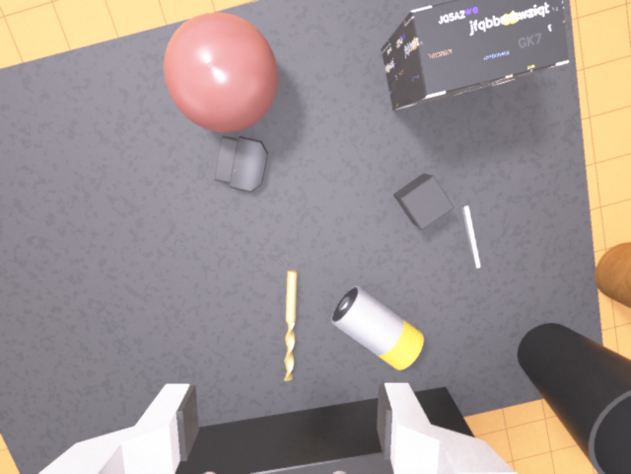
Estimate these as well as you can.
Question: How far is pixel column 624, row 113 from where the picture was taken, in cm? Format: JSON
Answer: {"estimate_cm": 29.1}

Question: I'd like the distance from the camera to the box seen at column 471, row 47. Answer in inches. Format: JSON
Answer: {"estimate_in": 8.0}

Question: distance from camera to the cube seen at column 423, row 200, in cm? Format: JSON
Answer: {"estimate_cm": 27.4}

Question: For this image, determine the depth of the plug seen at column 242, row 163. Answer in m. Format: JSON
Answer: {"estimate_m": 0.283}

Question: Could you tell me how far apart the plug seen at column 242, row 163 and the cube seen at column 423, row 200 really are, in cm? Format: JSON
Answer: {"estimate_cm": 12.6}

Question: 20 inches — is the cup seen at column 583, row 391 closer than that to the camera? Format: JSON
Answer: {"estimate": true}

